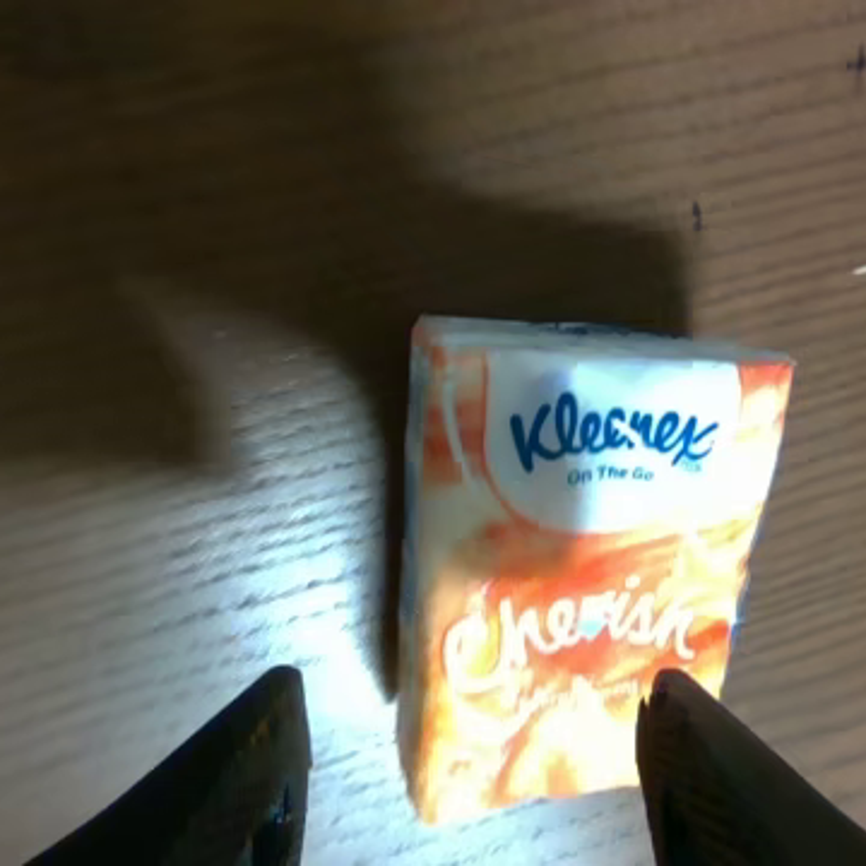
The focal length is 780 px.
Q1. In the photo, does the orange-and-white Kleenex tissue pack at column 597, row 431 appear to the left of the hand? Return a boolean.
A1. False

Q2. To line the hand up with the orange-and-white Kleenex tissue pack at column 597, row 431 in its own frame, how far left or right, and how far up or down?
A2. Right by 17 mm; up by 29 mm.

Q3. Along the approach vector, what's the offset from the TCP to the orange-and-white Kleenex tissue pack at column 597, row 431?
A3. Around 18 mm.

